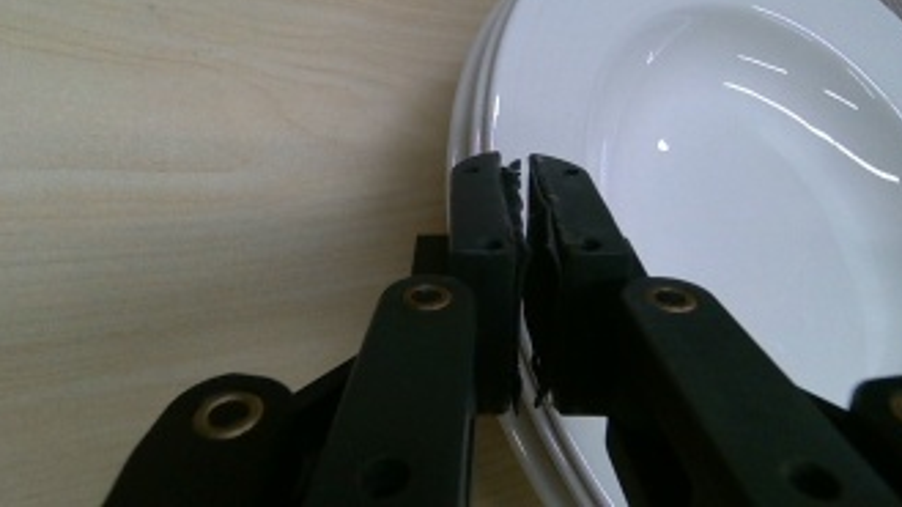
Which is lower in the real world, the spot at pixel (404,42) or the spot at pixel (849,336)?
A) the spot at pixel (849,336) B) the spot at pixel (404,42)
B) the spot at pixel (404,42)
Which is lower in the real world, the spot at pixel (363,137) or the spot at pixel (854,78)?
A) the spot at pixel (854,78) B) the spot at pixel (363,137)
B) the spot at pixel (363,137)
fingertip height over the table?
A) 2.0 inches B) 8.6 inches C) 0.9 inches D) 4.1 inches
A) 2.0 inches
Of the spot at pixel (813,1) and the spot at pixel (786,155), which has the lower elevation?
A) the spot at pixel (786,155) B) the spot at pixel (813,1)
A) the spot at pixel (786,155)
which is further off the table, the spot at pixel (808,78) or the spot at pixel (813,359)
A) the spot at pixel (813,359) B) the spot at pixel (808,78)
B) the spot at pixel (808,78)
